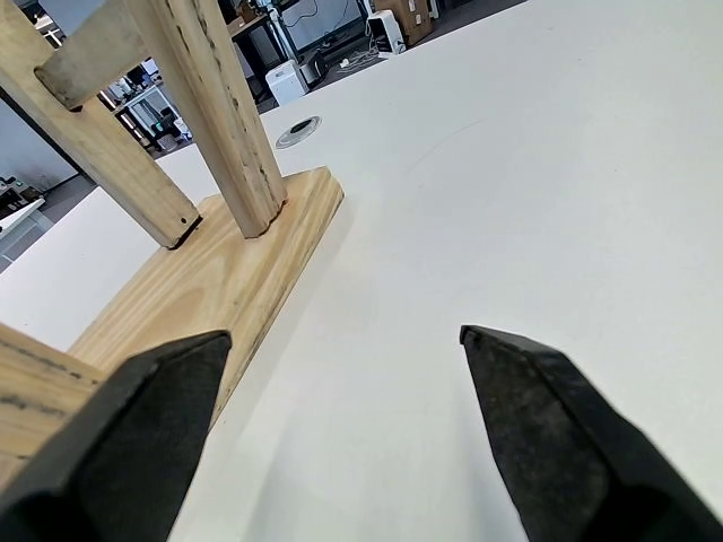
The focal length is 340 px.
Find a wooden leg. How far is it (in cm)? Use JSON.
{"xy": [184, 33], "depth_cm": 17.1}
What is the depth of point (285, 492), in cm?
13.7
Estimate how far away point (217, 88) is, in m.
0.19
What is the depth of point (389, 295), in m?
0.18
